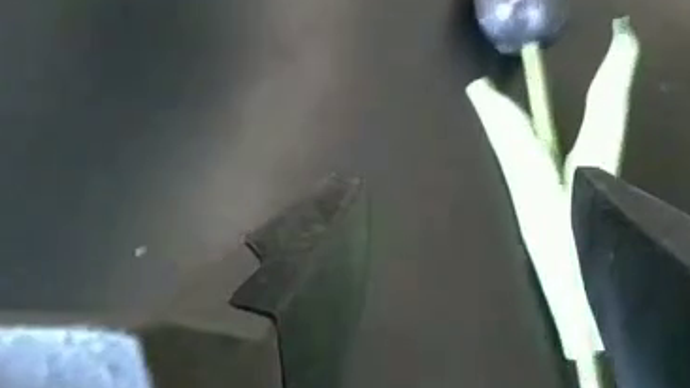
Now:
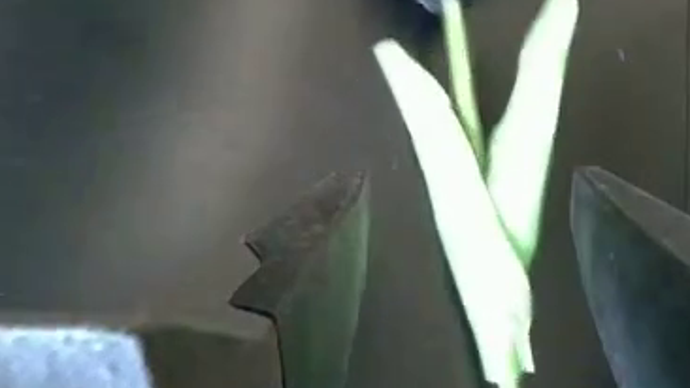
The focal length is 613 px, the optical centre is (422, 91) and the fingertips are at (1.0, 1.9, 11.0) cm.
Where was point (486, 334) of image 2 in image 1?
[562, 322]
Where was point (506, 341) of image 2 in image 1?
[582, 326]
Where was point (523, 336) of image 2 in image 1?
[595, 322]
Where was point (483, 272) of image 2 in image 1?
[562, 272]
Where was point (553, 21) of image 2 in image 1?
[615, 63]
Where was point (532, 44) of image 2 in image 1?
[597, 83]
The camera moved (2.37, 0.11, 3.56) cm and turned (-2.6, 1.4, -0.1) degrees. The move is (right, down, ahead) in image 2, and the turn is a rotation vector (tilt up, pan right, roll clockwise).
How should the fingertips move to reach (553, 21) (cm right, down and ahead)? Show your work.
In image 1: (615, 63)
Lens distortion: small
With the camera's turn undone = (615, 63) rotated by (2.6, -1.4, 0.1) degrees = (599, 36)
Disparity in x = 599 − 553 = 46 px
Pixels from centre = 599 − 422 = 177 px
Depth = (focal length × move right − pixels from centre × move ahead) / disparity = (613 × 2.37 − 177 × 3.56) / 46 = (1452.81 − 630.12) / 46 = 822.69 / 46 = 17.9 cm
Right of the camera = (x − centre x) × depth / focal length = (553 − 422) × 17.9 / 613 = 3.8 cm
Down from the camera = (y − centre y) × depth / focal length = (21 − 91) × 17.9 / 613 = -2.0 cm
From the fingertips = (right, down, depth) − fingertips = (3.8, -2.0, 17.9) − (1.0, 1.9, 11.0) = (2.8, -3.9, 6.9) cm
Would closing now pinch that exact spot? no
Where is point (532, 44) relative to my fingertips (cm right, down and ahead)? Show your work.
In image 1: (597, 83)
Lens distortion: small
With the camera's turn undone = (597, 83) rotated by (2.6, -1.4, 0.1) degrees = (581, 56)
Disparity in x = 581 − 532 = 49 px
Pixels from centre = 581 − 422 = 159 px
Depth = (focal length × move right − pixels from centre × move ahead) / disparity = (613 × 2.37 − 159 × 3.56) / 49 = (1452.81 − 566.04) / 49 = 886.77 / 49 = 18.1 cm
Right of the camera = (x − centre x) × depth / focal length = (532 − 422) × 18.1 / 613 = 3.2 cm
Down from the camera = (y − centre y) × depth / focal length = (44 − 91) × 18.1 / 613 = -1.4 cm
From the fingertips = (right, down, depth) − fingertips = (3.2, -1.4, 18.1) − (1.0, 1.9, 11.0) = (2.2, -3.3, 7.1) cm
Would closing now pinch that exact spot? no
